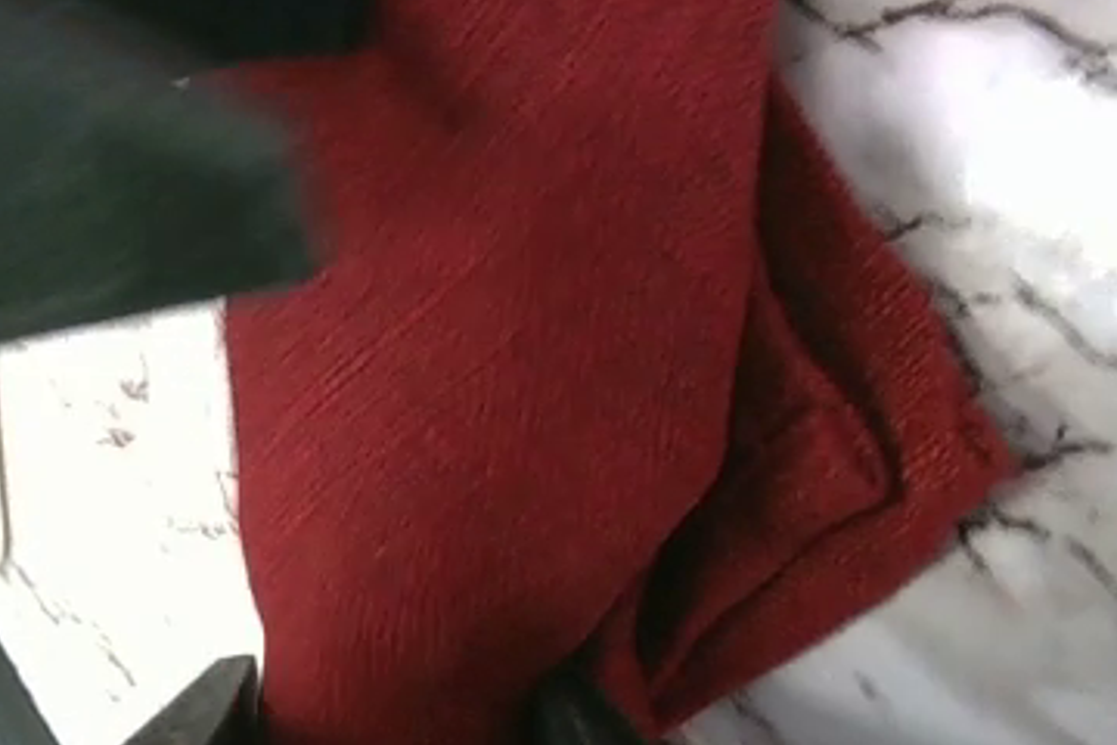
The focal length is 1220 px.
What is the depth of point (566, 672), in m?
0.13
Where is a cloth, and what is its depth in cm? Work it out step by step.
Location: (600, 408)
Opposite edges: (241, 517), (973, 504)
Span in pixels = √((973 - 241)² + (517 - 504)²) = 732 px
True span ≈ 7.1 cm
Depth = focal length · true span / span in pixels = 1220 · 7.1 / 732 = 11.8 cm
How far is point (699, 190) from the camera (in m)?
0.10
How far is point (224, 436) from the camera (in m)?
0.23
